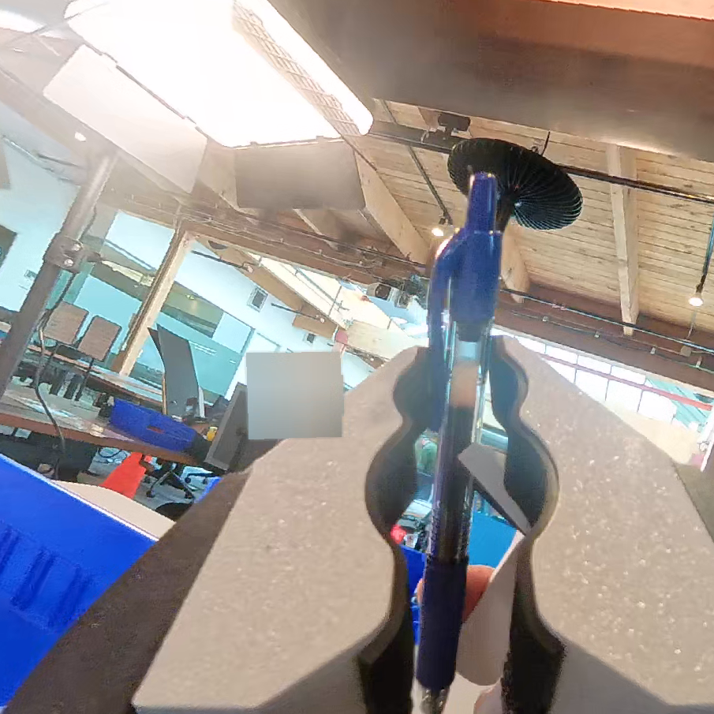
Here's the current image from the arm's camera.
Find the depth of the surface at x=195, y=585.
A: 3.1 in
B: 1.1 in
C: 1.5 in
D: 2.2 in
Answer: A
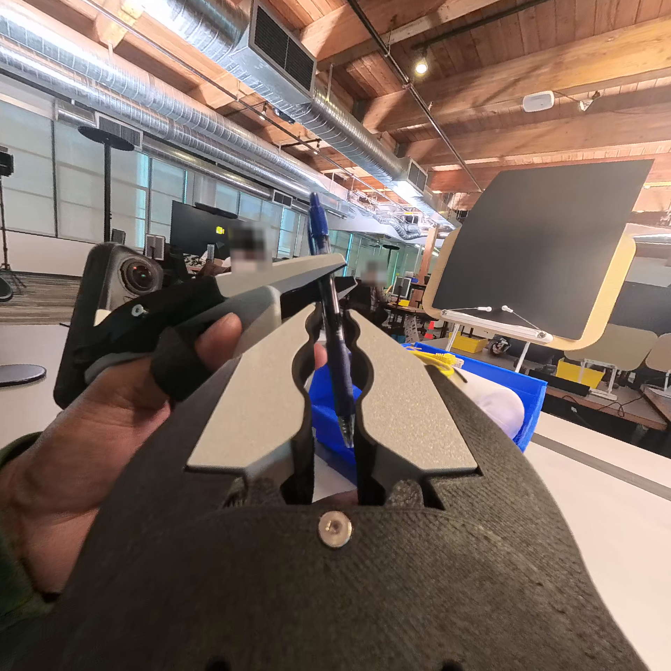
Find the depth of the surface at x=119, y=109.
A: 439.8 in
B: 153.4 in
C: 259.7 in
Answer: B
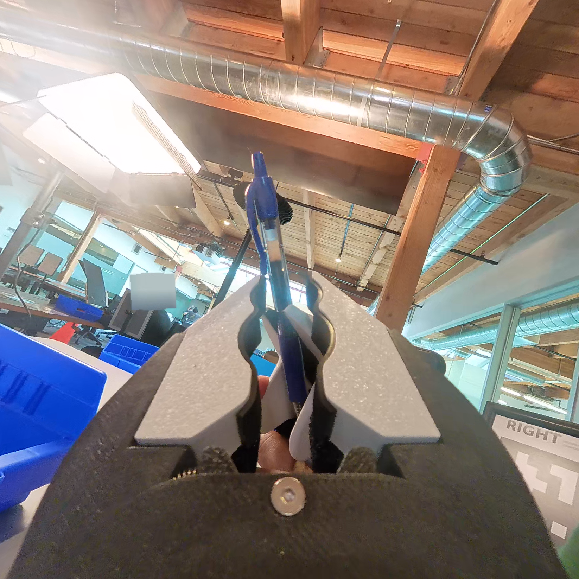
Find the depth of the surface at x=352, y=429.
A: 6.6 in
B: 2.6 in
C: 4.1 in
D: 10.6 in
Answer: B
